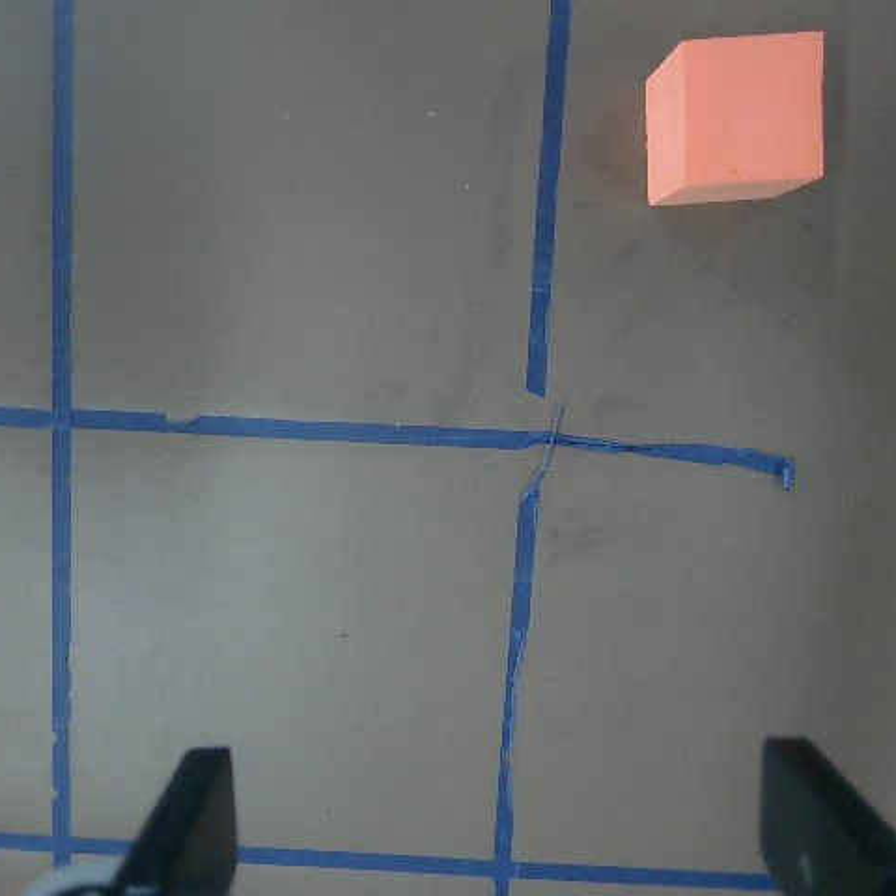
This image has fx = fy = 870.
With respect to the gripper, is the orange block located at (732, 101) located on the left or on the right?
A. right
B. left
A.
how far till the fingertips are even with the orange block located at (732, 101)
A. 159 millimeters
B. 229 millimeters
B.
